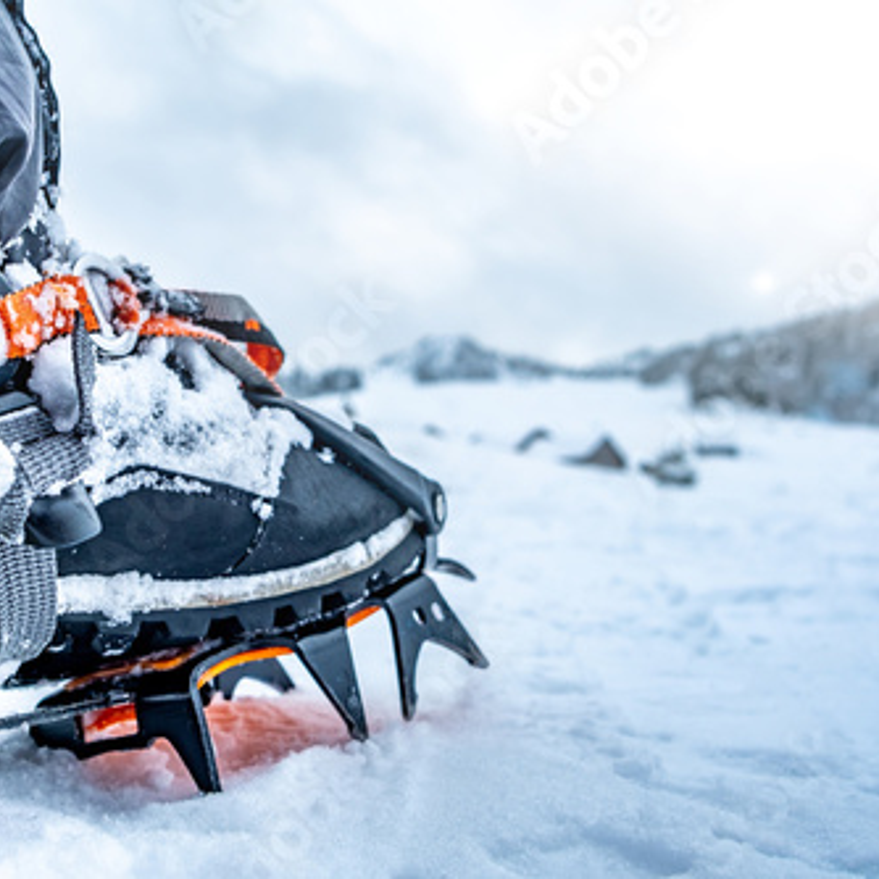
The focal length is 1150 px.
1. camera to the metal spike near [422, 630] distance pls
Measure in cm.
It's 37.4 cm away.
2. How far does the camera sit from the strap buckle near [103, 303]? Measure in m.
The depth is 0.297 m.
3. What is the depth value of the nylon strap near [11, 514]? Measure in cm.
27.0 cm from the camera.
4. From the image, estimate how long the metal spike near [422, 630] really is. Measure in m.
Roughly 0.046 m.
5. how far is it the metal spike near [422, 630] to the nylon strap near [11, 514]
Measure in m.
I get 0.158 m.
